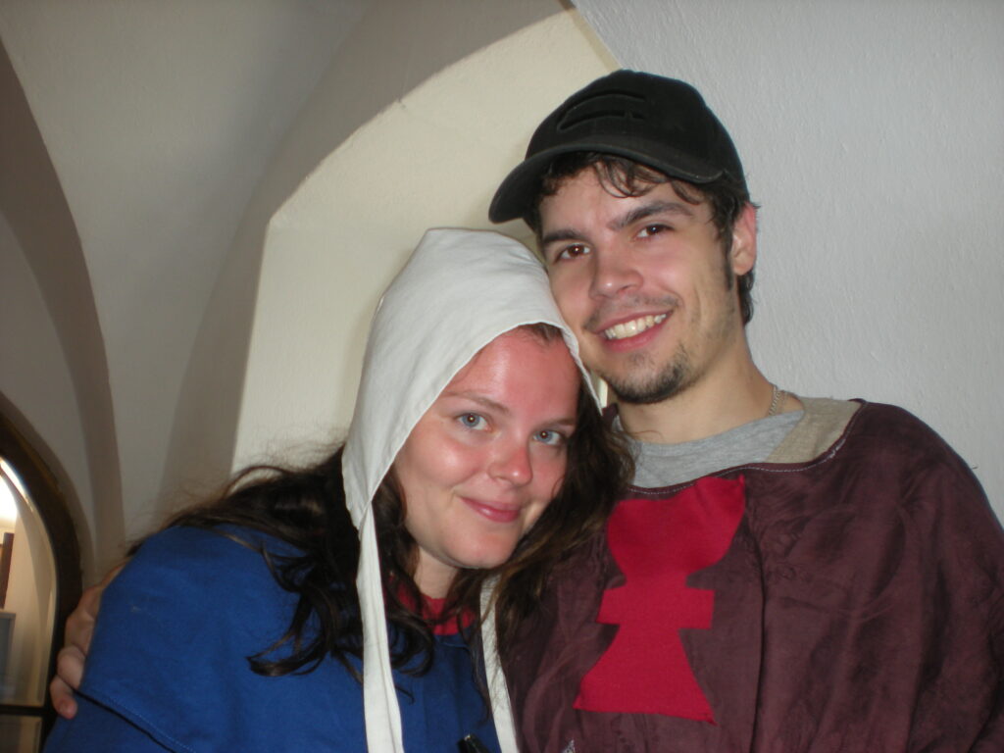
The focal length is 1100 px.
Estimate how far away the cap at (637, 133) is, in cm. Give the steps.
Edges: (487, 211), (747, 185)
True size: about 20.7 cm
Size in pixels = sqrt((747 - 487)^2 + (211 - 185)^2) = 261 px
Depth = focal length * true size / size in pixels = 1100 * 20.7 / 261 = 87.2 cm
